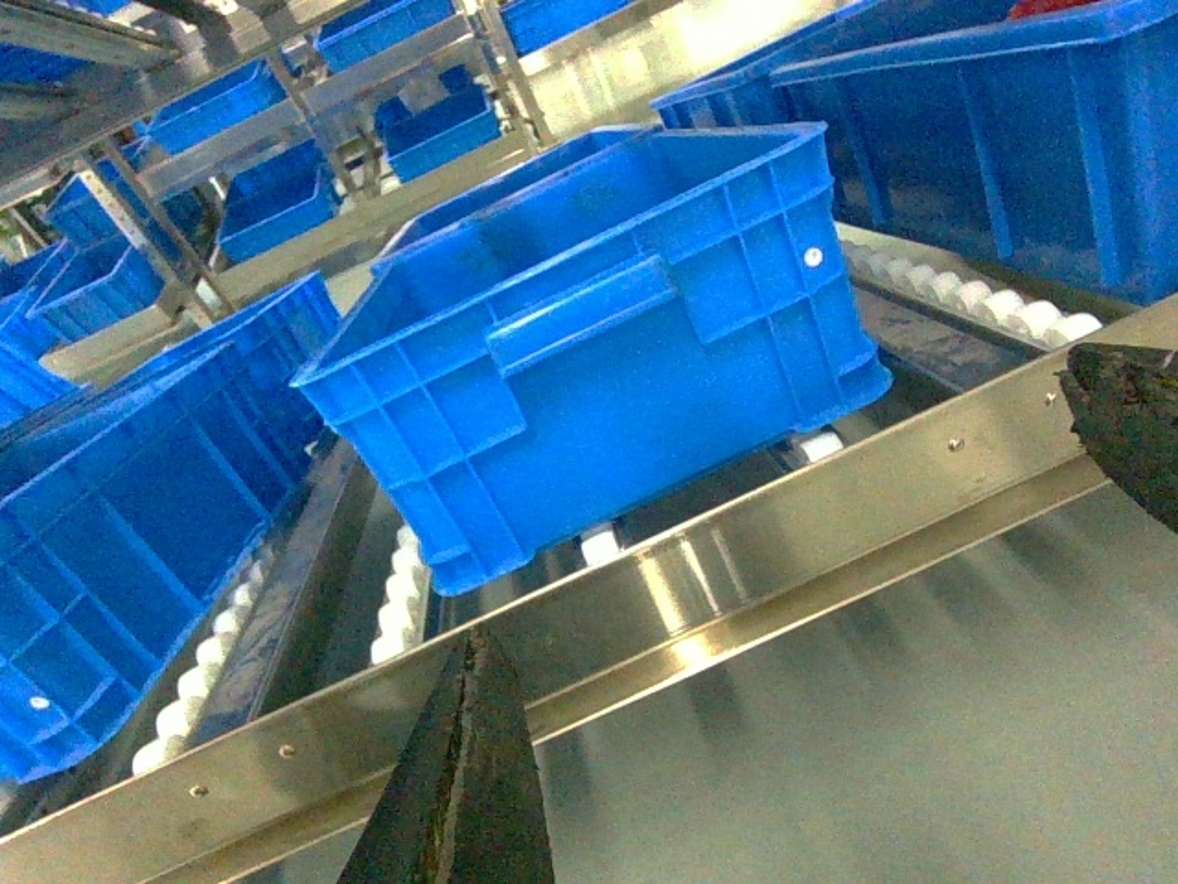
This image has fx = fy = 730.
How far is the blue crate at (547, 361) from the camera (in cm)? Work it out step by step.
Actual size ≈ 29.7 cm
Edges: (360, 449), (834, 228)
Size in pixels = sqrt((834 - 360)^2 + (449 - 228)^2) = 523 px
Depth = focal length * actual size / size in pixels = 730 * 29.7 / 523 = 41.5 cm
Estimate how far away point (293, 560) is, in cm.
65.3
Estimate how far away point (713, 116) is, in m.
0.90
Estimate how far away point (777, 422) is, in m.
0.46
